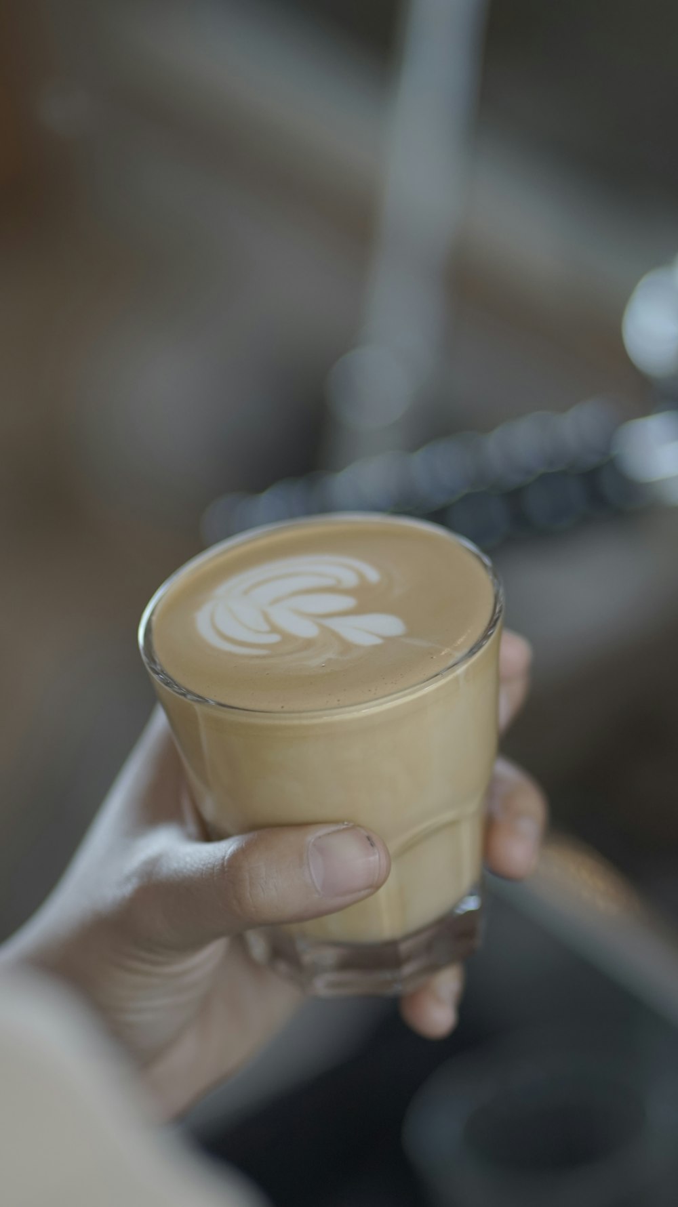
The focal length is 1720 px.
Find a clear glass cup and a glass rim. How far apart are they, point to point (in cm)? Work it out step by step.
Clear glass cup: pixel (367, 787), depth ≈ 37.6 cm
Glass rim: pixel (341, 707), depth ≈ 36.1 cm
Gap in the image plane ≈ 1.9 cm
Depth gap = 37.6 - 36.1 = 1.5 cm
Total distance = sqrt(gap in the image plane^2 + depth gap^2) = sqrt(1.9^2 + 1.5^2) = 2.4 cm
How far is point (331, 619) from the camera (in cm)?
39.5
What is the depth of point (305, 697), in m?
0.36
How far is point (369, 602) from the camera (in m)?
0.40
